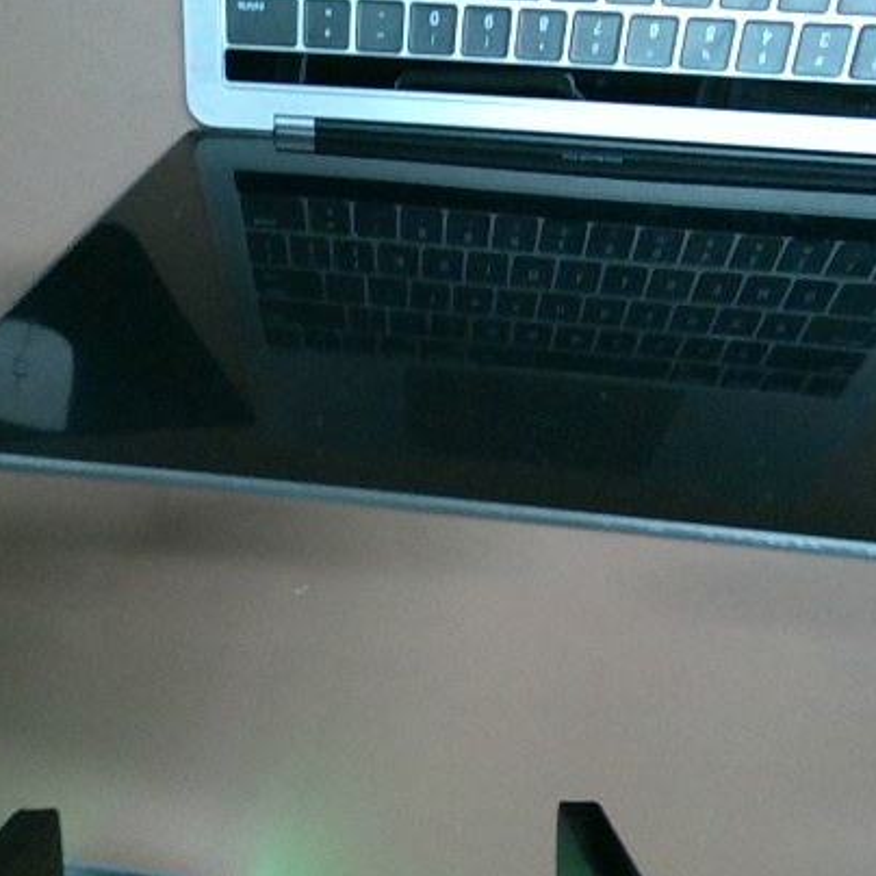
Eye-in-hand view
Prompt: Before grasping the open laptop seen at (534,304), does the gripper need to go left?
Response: No

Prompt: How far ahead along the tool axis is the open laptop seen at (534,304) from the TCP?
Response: 6.4 cm

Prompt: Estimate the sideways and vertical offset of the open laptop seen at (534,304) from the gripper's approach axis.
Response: Right by 5.4 cm; up by 10.9 cm

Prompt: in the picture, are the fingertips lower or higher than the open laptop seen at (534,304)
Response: Lower

